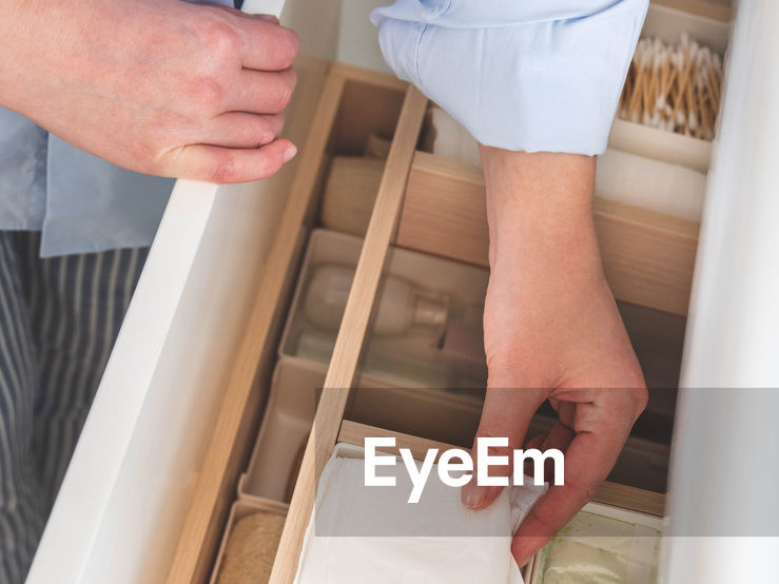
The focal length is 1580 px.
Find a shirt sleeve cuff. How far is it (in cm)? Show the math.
Pixel: (518, 51)
Edge pixels: (374, 23), (628, 64)
Size in pixels = sqrt((628 - 374)^2 + (64 - 23)^2) = 257 px
Physical size ≈ 13.8 cm
Distance = focal length * physical size / size in pixels = 1580 * 13.8 / 257 = 84.8 cm
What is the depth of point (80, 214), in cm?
101.4
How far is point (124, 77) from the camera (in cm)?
86.3
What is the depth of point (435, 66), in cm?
87.5
